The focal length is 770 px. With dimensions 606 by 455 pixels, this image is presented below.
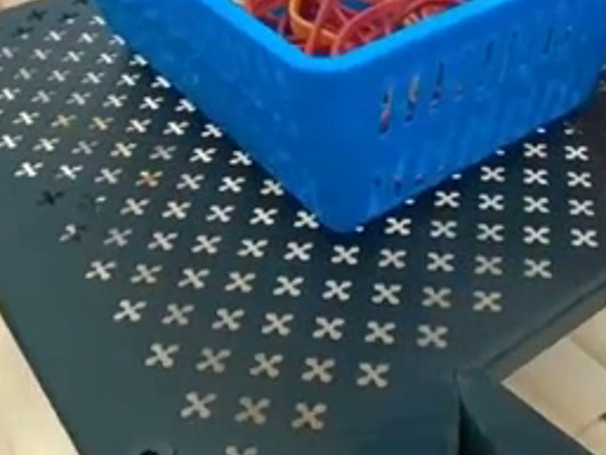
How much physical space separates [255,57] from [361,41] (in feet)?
0.236

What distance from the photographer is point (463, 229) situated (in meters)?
0.184

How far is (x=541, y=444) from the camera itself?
0.075 m

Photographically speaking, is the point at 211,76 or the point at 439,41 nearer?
the point at 439,41

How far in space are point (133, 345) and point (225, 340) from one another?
20 mm

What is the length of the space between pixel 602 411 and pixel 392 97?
0.664 feet

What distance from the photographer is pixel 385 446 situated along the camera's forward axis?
0.252ft

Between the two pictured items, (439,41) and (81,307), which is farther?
(81,307)

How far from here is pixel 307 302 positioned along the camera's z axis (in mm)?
172

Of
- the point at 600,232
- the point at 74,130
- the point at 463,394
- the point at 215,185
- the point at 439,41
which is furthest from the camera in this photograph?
the point at 74,130

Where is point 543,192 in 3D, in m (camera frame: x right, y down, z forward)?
(0.062, -0.009, 0.191)

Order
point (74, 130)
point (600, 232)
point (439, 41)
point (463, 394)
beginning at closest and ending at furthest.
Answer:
point (463, 394) → point (439, 41) → point (600, 232) → point (74, 130)

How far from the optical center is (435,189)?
19.6 centimetres

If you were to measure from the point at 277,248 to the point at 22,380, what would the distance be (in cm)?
19.9

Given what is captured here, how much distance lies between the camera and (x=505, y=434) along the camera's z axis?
78 millimetres

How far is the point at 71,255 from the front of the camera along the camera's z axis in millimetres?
192

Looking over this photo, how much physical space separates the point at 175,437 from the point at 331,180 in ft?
0.205

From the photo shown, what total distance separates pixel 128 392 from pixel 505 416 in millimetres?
97

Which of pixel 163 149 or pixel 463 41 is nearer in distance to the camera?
pixel 463 41

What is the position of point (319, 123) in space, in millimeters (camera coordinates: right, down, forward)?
(4, -20, 150)

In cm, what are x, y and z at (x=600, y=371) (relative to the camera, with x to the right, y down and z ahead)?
(12.6, 6.1, 30.9)

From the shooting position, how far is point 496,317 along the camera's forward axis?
0.536 ft

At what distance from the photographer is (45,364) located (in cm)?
16.8
